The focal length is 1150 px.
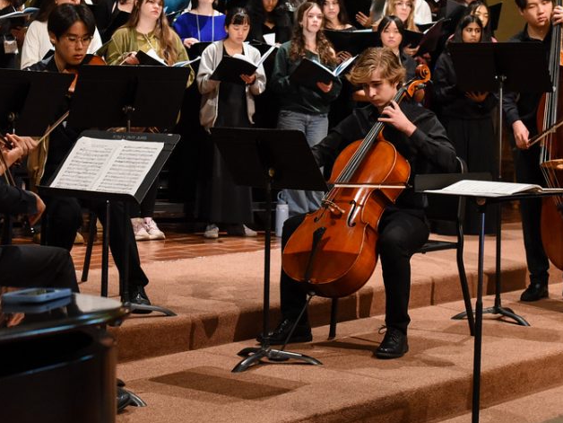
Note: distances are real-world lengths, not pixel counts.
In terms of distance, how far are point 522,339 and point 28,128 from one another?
7.16 feet

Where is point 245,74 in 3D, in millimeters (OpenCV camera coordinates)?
(-201, -756, 6385)

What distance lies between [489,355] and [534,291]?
1.21 metres

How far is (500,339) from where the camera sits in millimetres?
4827

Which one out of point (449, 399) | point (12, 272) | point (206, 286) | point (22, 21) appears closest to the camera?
point (12, 272)

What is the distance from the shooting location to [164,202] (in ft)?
23.9

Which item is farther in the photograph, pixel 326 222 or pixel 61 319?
pixel 326 222

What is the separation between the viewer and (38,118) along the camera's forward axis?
4.27 metres

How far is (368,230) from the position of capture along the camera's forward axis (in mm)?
4311

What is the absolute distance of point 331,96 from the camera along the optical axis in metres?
6.76

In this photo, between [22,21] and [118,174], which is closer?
[118,174]

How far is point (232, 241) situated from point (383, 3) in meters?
2.06

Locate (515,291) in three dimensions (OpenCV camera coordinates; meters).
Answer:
(1.22, 0.42, 5.99)

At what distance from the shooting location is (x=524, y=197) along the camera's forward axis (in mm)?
3561

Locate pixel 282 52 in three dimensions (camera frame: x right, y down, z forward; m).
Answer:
(0.01, -0.94, 6.79)

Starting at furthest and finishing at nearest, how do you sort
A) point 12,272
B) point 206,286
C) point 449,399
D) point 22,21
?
point 22,21 > point 206,286 > point 449,399 > point 12,272

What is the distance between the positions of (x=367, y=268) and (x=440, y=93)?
2.97 meters

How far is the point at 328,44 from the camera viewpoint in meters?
6.82

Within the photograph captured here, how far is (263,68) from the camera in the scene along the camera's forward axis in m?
6.80

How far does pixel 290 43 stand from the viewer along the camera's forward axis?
6824mm

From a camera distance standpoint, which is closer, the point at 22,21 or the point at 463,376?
the point at 463,376

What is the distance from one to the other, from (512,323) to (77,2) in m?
2.84

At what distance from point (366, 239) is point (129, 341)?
3.10 feet
